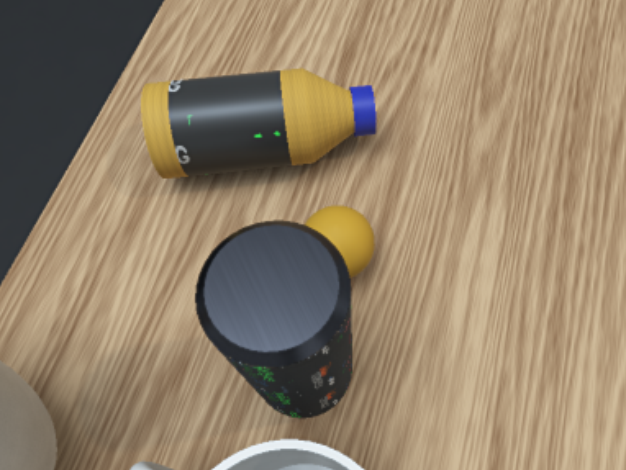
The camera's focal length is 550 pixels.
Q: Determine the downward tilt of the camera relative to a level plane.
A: Approx. 64 deg
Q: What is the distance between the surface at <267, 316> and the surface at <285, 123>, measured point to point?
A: Approx. 0.165 metres
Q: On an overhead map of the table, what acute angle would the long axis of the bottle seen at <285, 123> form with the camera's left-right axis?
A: Approx. 5 deg
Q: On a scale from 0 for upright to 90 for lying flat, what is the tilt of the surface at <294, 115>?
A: Approx. 55 deg
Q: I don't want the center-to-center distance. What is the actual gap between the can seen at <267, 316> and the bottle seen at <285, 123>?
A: Approx. 0.095 metres
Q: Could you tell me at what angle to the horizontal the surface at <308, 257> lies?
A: Approx. 0 deg
